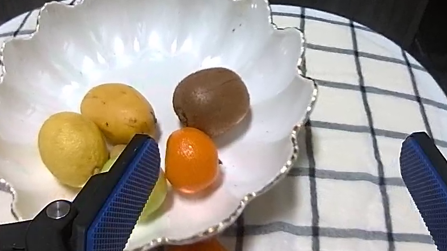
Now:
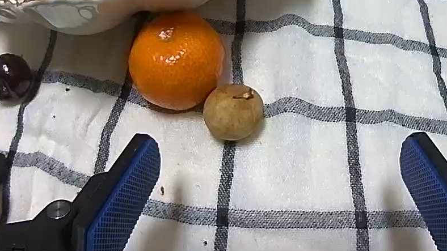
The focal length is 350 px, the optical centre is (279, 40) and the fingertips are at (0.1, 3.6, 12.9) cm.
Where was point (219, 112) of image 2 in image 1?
out of view
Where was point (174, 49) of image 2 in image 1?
out of view
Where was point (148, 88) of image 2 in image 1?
out of view
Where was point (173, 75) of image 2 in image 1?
out of view
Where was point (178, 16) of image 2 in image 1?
[198, 244]
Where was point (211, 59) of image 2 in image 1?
out of view
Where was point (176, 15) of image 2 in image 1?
[196, 244]
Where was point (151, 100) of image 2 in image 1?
out of view
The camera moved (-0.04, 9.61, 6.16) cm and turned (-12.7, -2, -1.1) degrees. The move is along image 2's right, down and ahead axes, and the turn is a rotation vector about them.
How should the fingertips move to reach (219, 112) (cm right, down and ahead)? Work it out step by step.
Same point in image 1: out of view, so can't triangulate
Depth by eye: about 14.4 cm
Right of the camera = (x - centre x) * depth / focal length = (219 - 279) * 14.4 / 350 = -2.5 cm
Down from the camera = (y - centre y) * depth / focal length = (112 - 40) * 14.4 / 350 = 3.0 cm
From the fingertips = (right, down, depth) - fingertips = (-2.5, 3.0, 14.4) - (0.1, 3.6, 12.9) = (-2.6, -0.6, 1.5) cm
Between the fingers? no
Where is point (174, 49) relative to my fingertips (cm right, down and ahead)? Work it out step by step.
Same point in image 1: out of view, so can't triangulate
Depth by eye: about 14.7 cm
Right of the camera: about -4.6 cm
Down from the camera: about 0.4 cm
From the fingertips = (right, down, depth) - fingertips = (-4.6, 0.4, 14.7) - (0.1, 3.6, 12.9) = (-4.7, -3.2, 1.8) cm
Between the fingers? no
